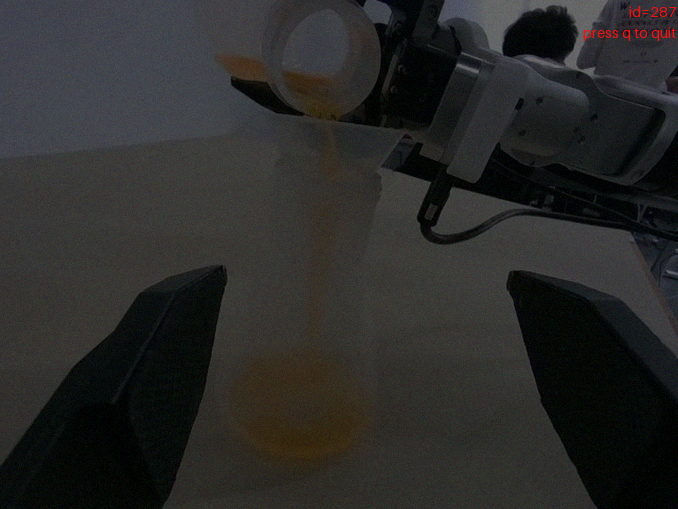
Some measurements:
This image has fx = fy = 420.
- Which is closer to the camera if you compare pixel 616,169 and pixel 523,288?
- Pixel 523,288.
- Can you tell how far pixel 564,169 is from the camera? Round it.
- 27 centimetres.
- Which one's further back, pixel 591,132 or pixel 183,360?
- Pixel 591,132.
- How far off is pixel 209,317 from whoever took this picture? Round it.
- 9 centimetres.
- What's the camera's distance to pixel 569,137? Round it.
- 22 centimetres.
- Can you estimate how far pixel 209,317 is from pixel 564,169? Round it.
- 26 centimetres.
